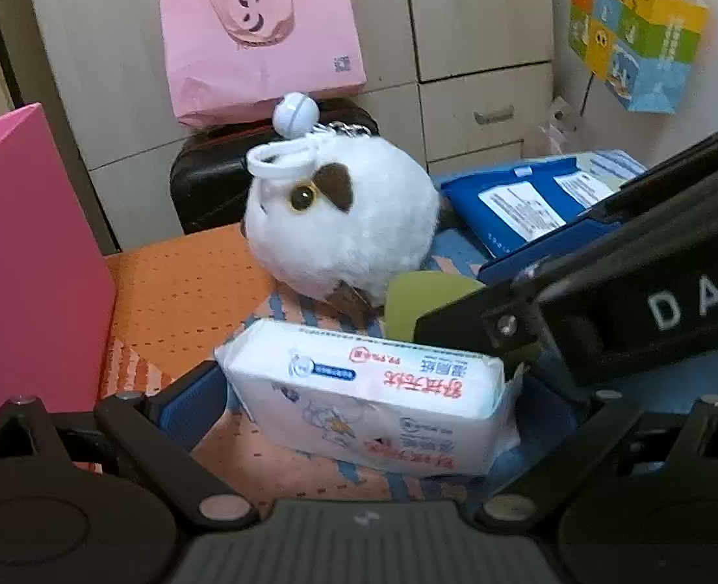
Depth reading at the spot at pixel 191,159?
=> 72.7cm, roughly.
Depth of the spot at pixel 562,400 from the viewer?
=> That's 10.6cm.
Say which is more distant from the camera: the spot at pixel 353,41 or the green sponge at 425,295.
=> The spot at pixel 353,41 is further away.
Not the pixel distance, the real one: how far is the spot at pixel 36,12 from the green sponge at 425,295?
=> About 91.7cm, straight-line.
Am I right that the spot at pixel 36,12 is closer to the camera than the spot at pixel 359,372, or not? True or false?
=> false
